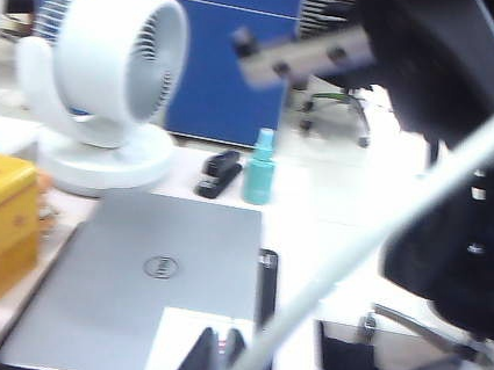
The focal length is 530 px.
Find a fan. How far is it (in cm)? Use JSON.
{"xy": [101, 64], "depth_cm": 68.9}
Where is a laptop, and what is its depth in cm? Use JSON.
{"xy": [158, 269], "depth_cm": 61.2}
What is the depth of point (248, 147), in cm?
272.1
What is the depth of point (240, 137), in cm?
274.7
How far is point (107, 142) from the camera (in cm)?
79.5
